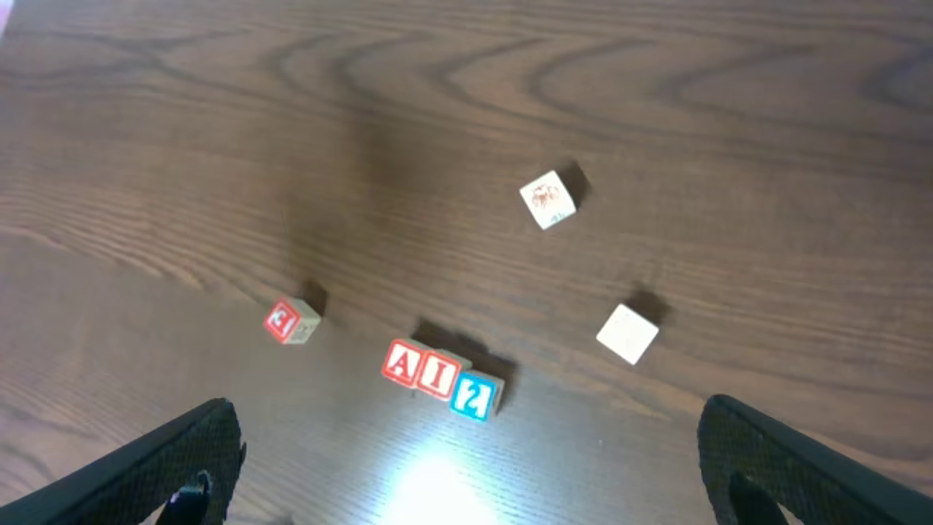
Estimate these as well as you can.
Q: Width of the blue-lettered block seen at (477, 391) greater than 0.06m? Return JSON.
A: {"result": false}
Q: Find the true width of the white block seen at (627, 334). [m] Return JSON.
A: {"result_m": 0.030}
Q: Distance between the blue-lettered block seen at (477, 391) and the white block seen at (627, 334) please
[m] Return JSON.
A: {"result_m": 0.113}
